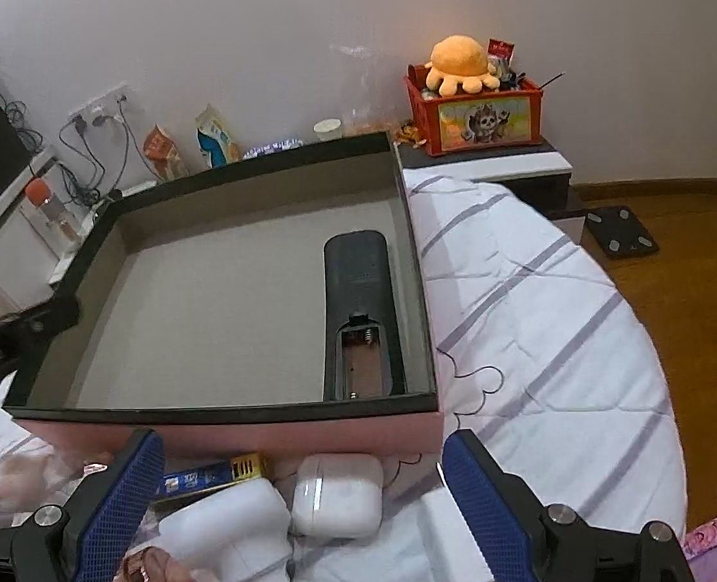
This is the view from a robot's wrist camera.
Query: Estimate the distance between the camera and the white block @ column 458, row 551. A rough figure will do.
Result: It's roughly 137 millimeters from the lens.
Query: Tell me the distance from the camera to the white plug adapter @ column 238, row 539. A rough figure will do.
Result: About 137 millimeters from the camera.
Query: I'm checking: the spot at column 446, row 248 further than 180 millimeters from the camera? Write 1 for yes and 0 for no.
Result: 1
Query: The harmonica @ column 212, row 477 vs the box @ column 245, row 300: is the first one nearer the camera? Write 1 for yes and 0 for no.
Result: 1
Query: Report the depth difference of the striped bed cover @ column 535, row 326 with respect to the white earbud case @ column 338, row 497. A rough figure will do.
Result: That's about 61 millimeters.
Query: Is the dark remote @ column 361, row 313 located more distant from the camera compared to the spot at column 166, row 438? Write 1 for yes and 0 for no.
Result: 1
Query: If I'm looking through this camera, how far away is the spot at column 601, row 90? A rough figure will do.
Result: It's roughly 1044 millimeters from the lens.
